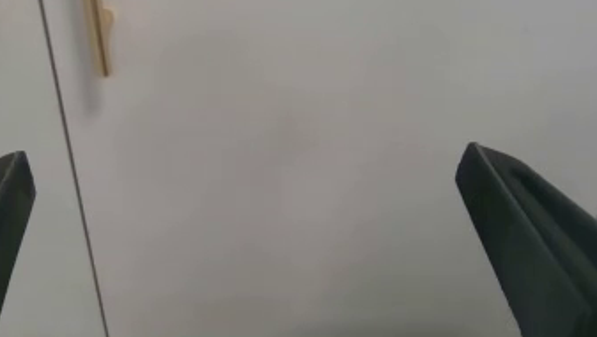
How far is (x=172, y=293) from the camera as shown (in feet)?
1.695

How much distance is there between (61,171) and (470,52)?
0.294m

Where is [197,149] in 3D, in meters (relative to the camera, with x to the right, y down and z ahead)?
(-0.074, -0.013, 0.413)

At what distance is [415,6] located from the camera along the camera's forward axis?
1.172 ft

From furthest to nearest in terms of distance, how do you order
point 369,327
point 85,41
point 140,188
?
point 369,327 > point 140,188 > point 85,41

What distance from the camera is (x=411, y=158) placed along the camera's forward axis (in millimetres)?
433

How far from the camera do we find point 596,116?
0.420 m

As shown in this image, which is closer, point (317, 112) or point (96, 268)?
point (317, 112)

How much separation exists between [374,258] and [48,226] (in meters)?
0.274

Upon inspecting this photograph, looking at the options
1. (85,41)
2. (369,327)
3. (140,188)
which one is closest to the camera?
(85,41)

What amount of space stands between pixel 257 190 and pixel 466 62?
6.63 inches

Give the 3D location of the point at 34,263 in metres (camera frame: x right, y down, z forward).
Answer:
(-0.234, 0.084, 0.479)

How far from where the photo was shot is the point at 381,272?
513 millimetres

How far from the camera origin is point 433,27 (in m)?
0.368

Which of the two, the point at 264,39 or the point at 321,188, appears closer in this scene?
the point at 264,39

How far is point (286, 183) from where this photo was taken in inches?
17.34

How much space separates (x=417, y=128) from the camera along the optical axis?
416 mm

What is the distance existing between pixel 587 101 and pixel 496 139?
0.191 ft

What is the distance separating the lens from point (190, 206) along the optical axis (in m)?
0.448

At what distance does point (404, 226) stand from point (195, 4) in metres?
0.244

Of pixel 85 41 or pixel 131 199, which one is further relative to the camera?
pixel 131 199

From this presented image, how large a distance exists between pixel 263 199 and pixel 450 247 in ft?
0.537

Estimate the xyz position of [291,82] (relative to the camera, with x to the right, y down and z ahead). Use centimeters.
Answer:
(-0.7, -5.6, 38.3)
